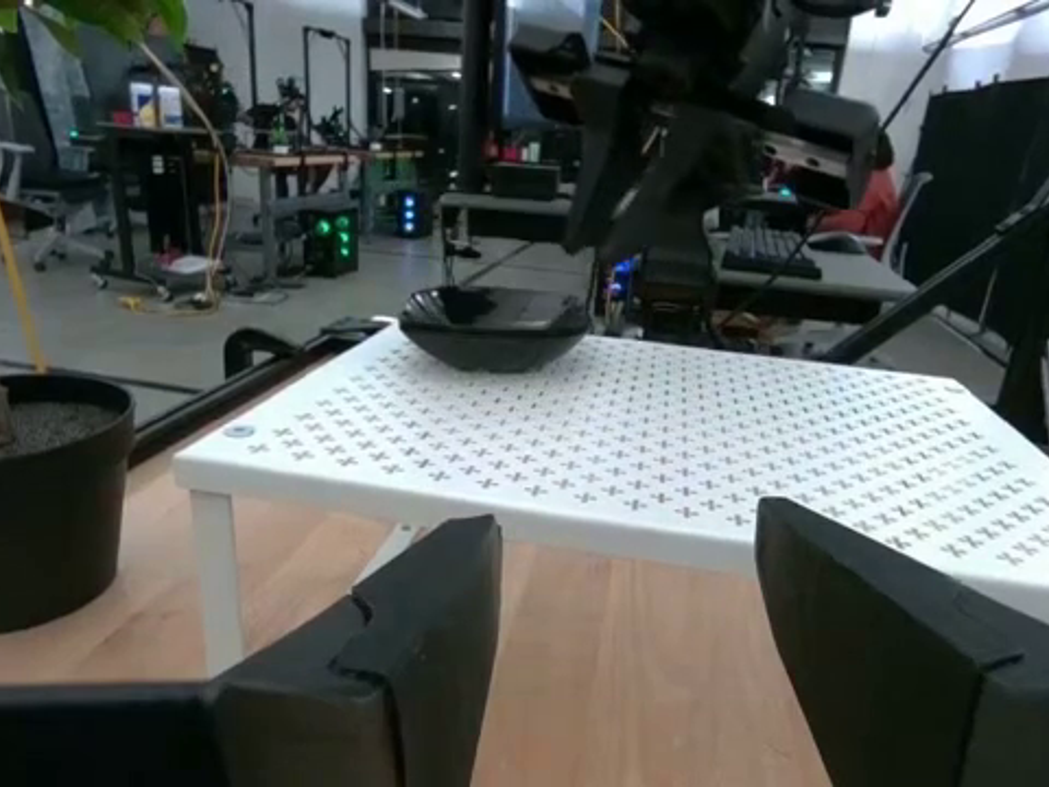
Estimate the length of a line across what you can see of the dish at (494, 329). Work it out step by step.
True span: about 8.7 cm
Edge pixels: (400, 323), (583, 335)
Apparent span = sqrt((583 - 400)^2 + (335 - 323)^2) = 183 px
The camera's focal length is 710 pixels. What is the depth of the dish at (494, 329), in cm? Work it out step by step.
Distance from the camera = focal length * true span / apparent span = 710 * 8.7 / 183 = 33.8 cm
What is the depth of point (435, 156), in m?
4.14
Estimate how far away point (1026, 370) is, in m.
0.70
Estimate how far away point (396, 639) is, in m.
0.07
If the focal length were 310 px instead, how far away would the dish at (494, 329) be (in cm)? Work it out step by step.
Distance from the camera = focal length * true span / apparent span = 310 * 8.7 / 183 = 14.7 cm
